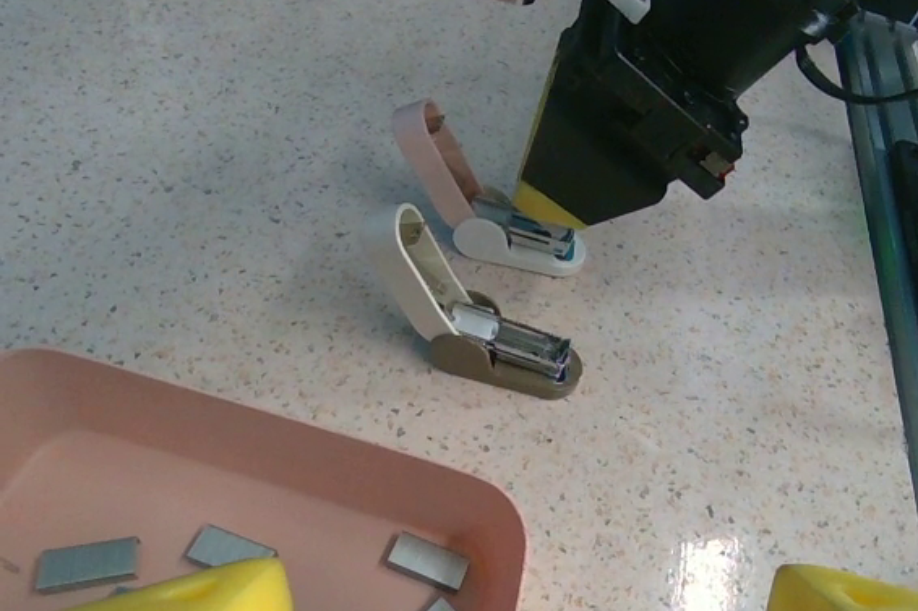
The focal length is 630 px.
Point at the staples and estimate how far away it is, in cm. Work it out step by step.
Pixel: (425, 559)
Endpoints: (391, 547), (463, 576)
Apparent span = √((463 − 391)² + (576 − 547)²) = 78 px
True span ≈ 2.7 cm
Depth = focal length × true span / apparent span = 630 × 2.7 / 78 = 21.8 cm
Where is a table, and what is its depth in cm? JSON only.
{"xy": [211, 174], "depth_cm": 31.0}
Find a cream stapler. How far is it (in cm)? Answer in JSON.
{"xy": [471, 311], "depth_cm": 26.4}
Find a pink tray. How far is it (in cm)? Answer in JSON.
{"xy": [487, 522], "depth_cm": 21.1}
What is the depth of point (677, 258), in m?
0.340
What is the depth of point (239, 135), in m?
0.330
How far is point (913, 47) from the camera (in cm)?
55.1
